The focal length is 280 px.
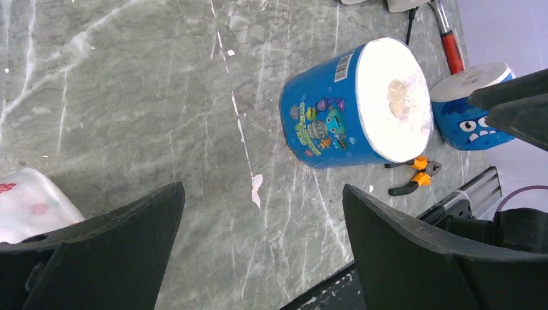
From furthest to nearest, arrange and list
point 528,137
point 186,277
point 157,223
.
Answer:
point 186,277 → point 528,137 → point 157,223

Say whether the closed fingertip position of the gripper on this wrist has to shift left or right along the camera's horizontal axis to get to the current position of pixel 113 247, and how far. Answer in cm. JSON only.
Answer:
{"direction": "left", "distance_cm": 4.2}

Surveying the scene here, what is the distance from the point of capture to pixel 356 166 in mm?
357

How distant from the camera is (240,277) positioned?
0.254m

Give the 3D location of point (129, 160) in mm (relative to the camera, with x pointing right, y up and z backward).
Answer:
(-109, -3, -210)

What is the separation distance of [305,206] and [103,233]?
242 millimetres

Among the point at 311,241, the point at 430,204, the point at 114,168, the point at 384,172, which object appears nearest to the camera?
the point at 114,168

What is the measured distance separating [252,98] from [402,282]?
0.738ft

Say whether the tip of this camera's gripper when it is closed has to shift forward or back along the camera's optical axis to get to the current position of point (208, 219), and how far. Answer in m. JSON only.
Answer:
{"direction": "forward", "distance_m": 0.092}

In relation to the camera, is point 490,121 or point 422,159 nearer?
point 490,121

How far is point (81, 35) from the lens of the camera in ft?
0.653

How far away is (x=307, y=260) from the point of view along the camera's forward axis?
300 mm

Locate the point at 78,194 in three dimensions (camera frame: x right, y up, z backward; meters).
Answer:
(-0.134, -0.026, -0.190)

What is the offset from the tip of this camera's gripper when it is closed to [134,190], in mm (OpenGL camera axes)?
(-99, -8, -61)

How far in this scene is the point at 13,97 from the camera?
17.6 cm

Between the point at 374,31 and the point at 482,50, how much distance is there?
1.188ft

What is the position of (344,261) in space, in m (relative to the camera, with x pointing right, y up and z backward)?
(0.085, -0.125, -0.331)

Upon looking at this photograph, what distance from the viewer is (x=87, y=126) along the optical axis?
19.7 centimetres

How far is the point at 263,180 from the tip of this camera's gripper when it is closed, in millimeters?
128

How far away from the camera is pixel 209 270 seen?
237mm

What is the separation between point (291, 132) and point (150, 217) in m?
0.195

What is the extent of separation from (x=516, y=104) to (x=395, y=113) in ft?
0.263

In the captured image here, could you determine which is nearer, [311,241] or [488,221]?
[311,241]

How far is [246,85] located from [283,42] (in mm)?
74

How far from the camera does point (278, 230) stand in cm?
28.1

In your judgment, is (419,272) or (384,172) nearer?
(419,272)

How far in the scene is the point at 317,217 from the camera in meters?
0.312
